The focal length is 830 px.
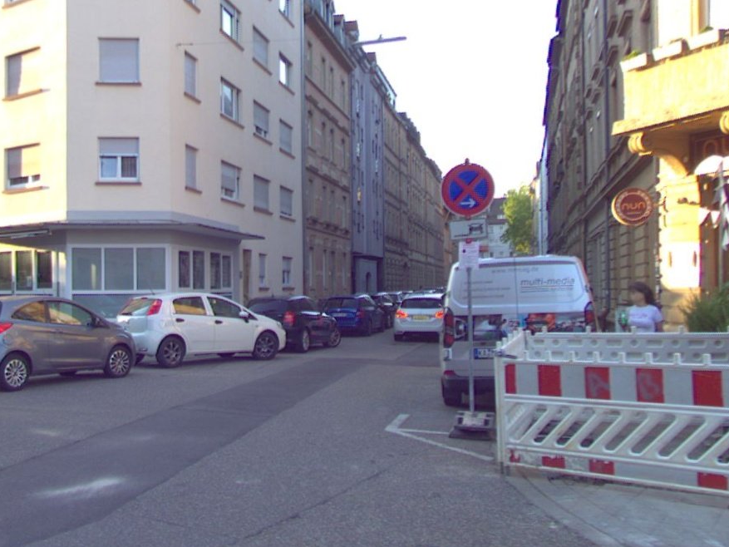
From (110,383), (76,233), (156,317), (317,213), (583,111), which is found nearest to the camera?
(110,383)

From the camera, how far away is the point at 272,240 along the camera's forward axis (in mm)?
33396

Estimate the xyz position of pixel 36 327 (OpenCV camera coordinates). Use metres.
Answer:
(-5.25, 0.86, 12.68)

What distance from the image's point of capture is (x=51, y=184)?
22.5m

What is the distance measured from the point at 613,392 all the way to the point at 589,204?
27336 mm

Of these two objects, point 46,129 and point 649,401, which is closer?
point 649,401

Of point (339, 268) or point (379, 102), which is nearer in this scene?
point (339, 268)

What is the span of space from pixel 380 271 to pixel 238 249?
34.2 metres

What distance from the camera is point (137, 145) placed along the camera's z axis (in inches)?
899

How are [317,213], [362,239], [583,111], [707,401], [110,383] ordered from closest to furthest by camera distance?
1. [707,401]
2. [110,383]
3. [583,111]
4. [317,213]
5. [362,239]

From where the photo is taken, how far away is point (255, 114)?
31.7 meters

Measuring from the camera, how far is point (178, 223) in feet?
76.9

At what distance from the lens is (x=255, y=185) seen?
3168 centimetres

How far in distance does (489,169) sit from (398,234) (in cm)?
6215

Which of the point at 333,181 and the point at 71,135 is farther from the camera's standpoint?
the point at 333,181

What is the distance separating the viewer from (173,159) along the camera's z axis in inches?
915

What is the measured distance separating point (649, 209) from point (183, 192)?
13014 mm

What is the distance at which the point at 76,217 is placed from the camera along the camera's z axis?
22226mm

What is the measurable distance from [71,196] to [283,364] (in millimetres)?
8981

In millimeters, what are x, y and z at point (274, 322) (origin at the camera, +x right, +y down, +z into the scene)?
(-2019, 1048, 18405)

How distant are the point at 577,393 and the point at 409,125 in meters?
76.0

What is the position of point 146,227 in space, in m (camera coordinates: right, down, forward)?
(-5.90, -1.22, 21.88)

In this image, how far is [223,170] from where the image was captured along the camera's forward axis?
27854 millimetres
